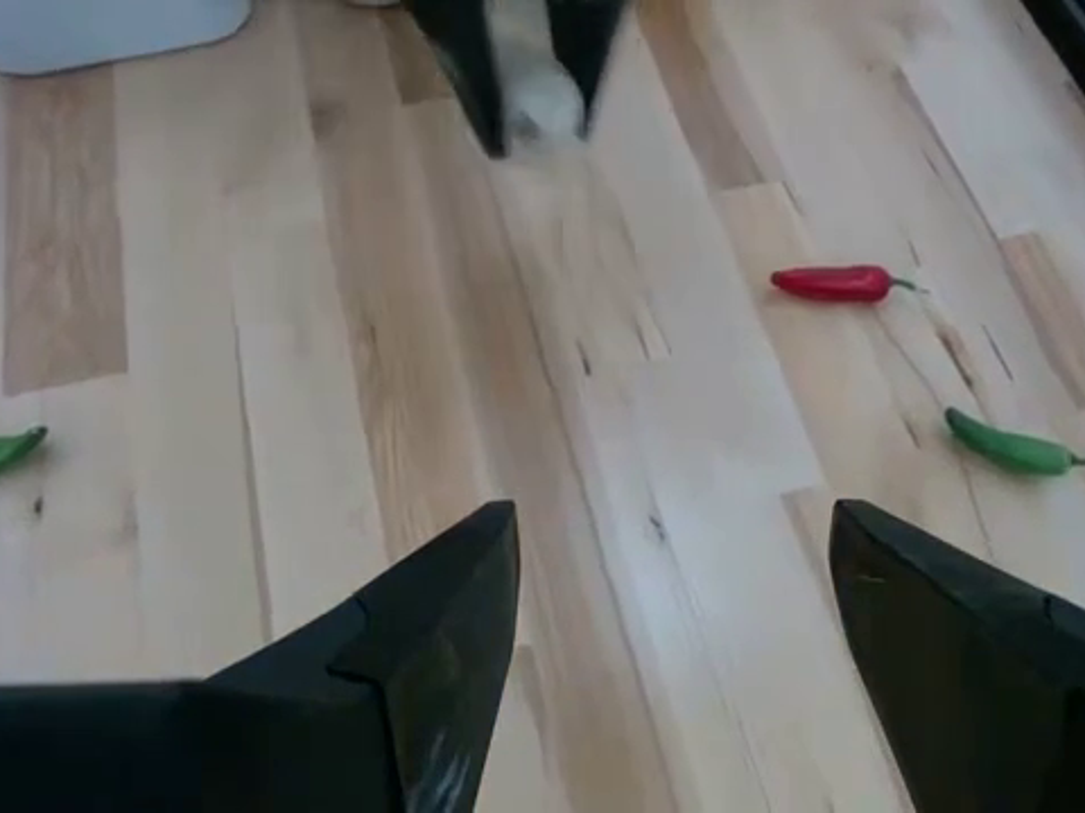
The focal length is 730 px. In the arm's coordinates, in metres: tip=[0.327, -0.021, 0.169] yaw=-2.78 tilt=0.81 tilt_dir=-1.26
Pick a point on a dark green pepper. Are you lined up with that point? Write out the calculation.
Dark green pepper: at (1029, 455)
Where the gripper would land if lowered vertically: (610, 669)
Error right in the image ≈ 0.170 m
Error up in the image ≈ 0.083 m
Image right, in the arm's axes = (cos(yaw), sin(yaw)) = (cos(-2.78), sin(-2.78)) = (-0.935, -0.354)
Image up, in the arm's axes = (-sin(yaw), cos(yaw)) = (0.354, -0.935)
Move = error right · image right + error up · image up = 0.170 · (-0.935, -0.354) + 0.083 · (0.354, -0.935) = (-0.130, -0.138) m
Target = tip + move = (0.327, -0.021) + (-0.130, -0.138) = (0.197, -0.159) m
Length of the move = √((-0.130)² + (-0.138)²) = 0.190 m
Lined up (within 0.02 m)? 0.190 ≥ 0.02, so no
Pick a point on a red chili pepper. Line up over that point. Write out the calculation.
Red chili pepper: at (828, 283)
Where the gripper would land if lowered vertically: (610, 669)
Error right in the image ≈ 0.095 m
Error up in the image ≈ 0.161 m
Image right, in the arm's axes = (cos(yaw), sin(yaw)) = (cos(-2.78), sin(-2.78)) = (-0.935, -0.354)
Image up, in the arm's axes = (-sin(yaw), cos(yaw)) = (0.354, -0.935)
Move = error right · image right + error up · image up = 0.095 · (-0.935, -0.354) + 0.161 · (0.354, -0.935) = (-0.032, -0.184) m
Target = tip + move = (0.327, -0.021) + (-0.032, -0.184) = (0.295, -0.205) m
Length of the move = √((-0.032)² + (-0.184)²) = 0.187 m
Lined up to begin with (within 0.02 m)? 0.187 ≥ 0.02, so no
